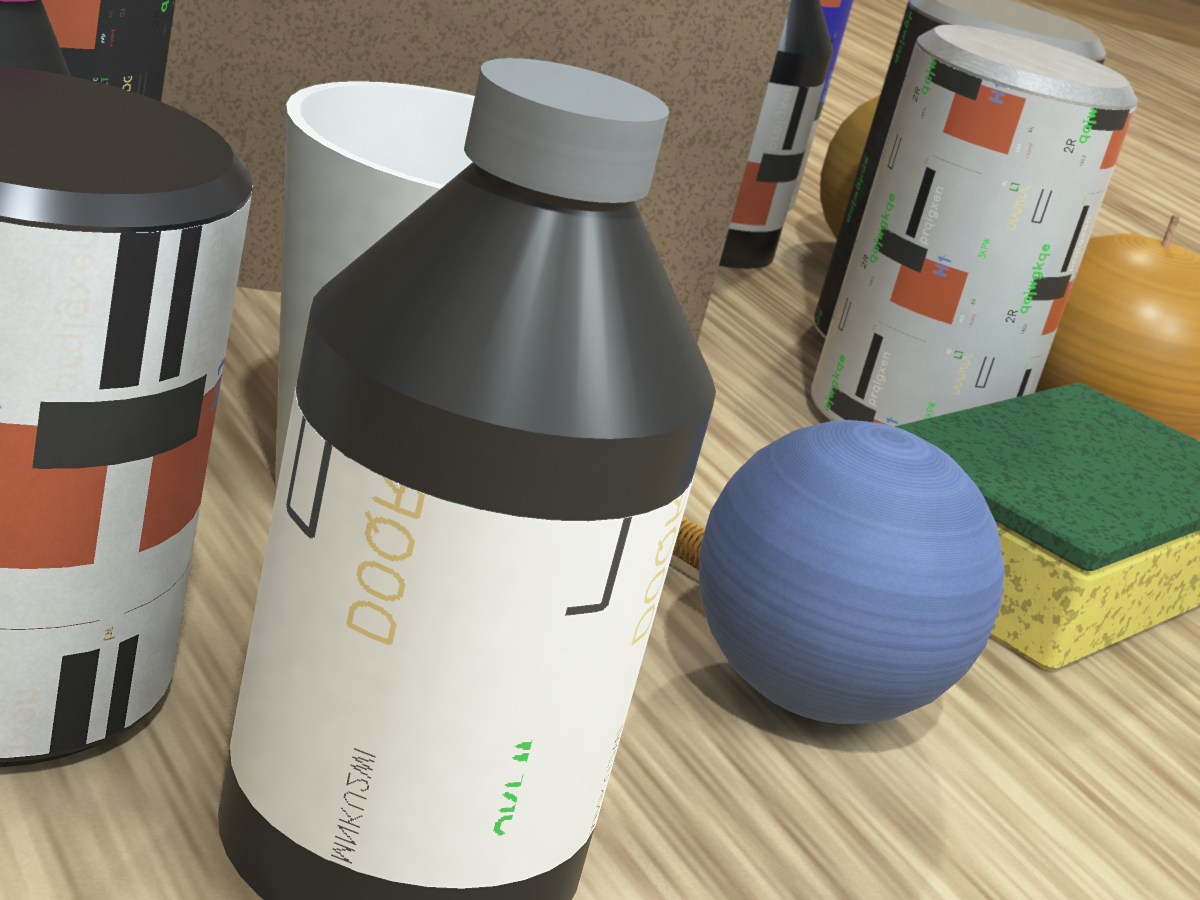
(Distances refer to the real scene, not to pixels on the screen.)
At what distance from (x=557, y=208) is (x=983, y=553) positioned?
0.496ft

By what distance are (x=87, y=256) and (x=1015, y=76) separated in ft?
1.010

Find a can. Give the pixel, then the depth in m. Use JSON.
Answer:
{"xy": [971, 227], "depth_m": 0.542}

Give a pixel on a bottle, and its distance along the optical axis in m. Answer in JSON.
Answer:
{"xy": [472, 520], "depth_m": 0.288}

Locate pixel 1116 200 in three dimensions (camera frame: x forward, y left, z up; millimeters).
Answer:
(963, -261, 126)

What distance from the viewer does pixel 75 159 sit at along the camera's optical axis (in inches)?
12.32

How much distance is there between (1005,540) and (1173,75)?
38.98 inches

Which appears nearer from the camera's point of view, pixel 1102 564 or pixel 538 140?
pixel 538 140

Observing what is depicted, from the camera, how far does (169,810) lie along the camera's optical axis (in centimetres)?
34.3

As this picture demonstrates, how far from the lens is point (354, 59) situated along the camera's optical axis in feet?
1.824

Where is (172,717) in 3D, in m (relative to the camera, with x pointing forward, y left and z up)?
(0.369, 0.083, -0.052)

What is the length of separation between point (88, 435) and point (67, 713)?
0.184 feet

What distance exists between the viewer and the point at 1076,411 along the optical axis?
0.547 metres

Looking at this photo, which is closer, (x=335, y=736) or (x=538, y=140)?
(x=538, y=140)

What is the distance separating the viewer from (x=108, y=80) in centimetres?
44.4

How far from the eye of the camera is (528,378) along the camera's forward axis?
284 millimetres

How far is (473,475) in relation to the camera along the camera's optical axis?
0.285 metres

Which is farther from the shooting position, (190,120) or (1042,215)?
(1042,215)

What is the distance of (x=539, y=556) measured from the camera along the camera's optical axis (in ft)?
0.958
